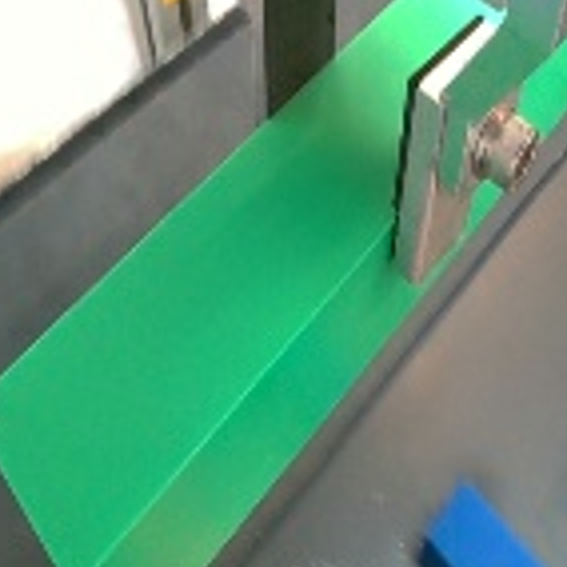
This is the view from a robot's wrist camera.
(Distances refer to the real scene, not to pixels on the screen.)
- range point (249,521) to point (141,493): 0.274 metres
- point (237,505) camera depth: 0.145 metres
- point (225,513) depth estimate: 0.142 metres
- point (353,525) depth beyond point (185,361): 0.262 metres
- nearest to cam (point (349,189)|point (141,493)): point (141,493)
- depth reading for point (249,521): 0.378 metres
